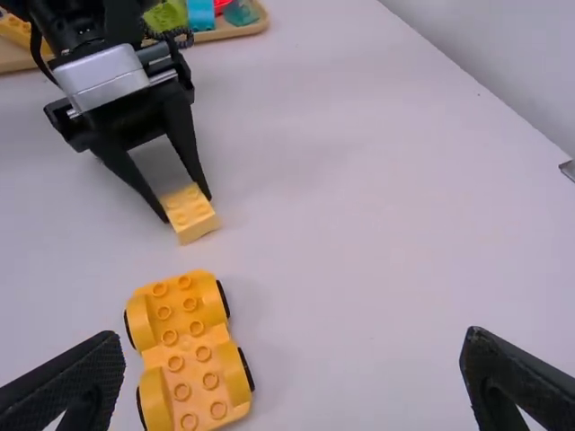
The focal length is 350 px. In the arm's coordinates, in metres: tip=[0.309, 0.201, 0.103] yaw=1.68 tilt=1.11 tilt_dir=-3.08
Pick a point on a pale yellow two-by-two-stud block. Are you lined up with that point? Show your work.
Pale yellow two-by-two-stud block: at (192, 215)
Where the gripper would land, going straight down: (269, 423)
Gap right in the picture ≈ -0.063 m
Gap up in the picture ≈ 0.132 m
Picture right, in the arm's axes = (cos(yaw), sin(yaw)) = (cos(1.68), sin(1.68)) = (-0.109, 0.994)
Picture up, in the arm's axes = (-sin(yaw), cos(yaw)) = (-0.994, -0.109)
Move = gap right × picture right + gap up × picture up = -0.063 × (-0.109, 0.994) + 0.132 × (-0.994, -0.109) = (-0.124, -0.077) m
Target = tip + move = (0.309, 0.201) + (-0.124, -0.077) = (0.185, 0.124) m
Length of the move = √((-0.124)² + (-0.077)²) = 0.146 m
Lined up (within 0.02 m)? 0.146 ≥ 0.02, so no
